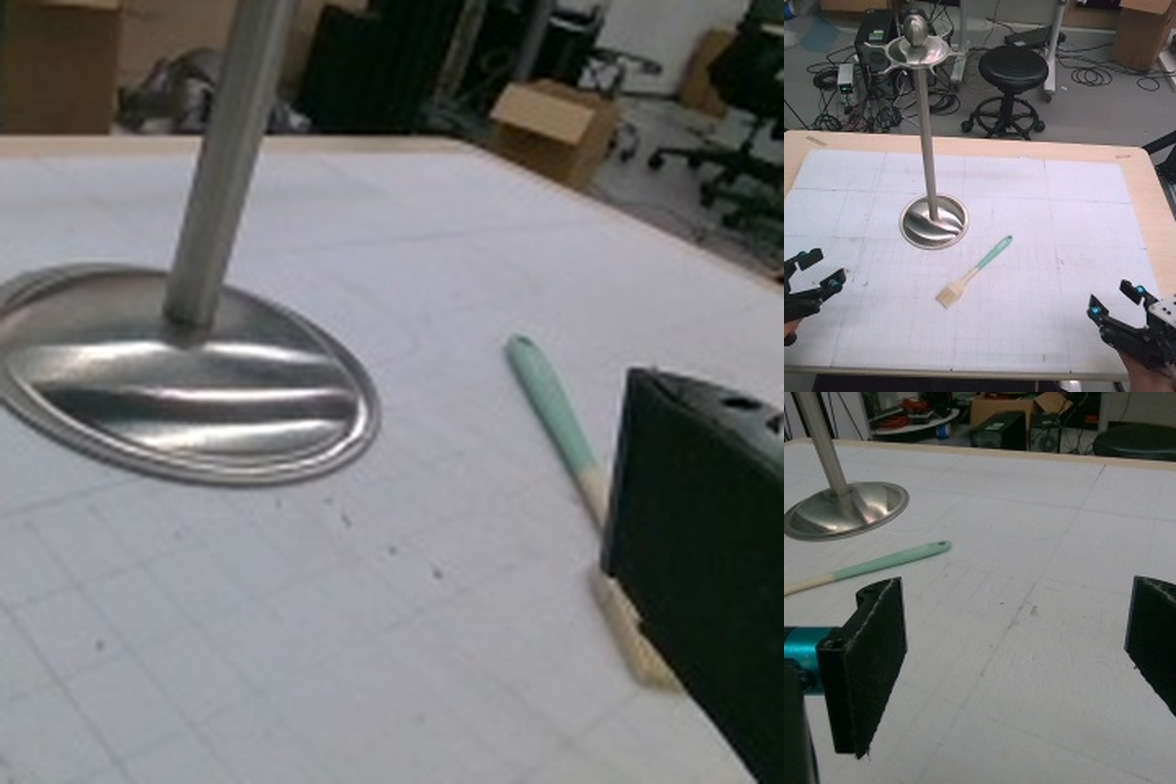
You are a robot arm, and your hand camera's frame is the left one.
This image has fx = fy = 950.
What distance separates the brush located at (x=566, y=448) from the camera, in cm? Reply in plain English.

From the lens, the brush located at (x=566, y=448) is about 37 centimeters away.

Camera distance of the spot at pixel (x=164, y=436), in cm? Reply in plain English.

Looking through the camera, the spot at pixel (x=164, y=436) is about 28 centimeters away.

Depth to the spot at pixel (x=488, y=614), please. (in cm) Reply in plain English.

Along the camera's viewing axis, the spot at pixel (x=488, y=614) is 27 centimeters out.

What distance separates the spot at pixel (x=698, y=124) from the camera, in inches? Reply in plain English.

The camera sees the spot at pixel (x=698, y=124) at a depth of 168 inches.

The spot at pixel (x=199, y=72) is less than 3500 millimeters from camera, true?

yes

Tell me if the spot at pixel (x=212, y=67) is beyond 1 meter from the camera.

yes

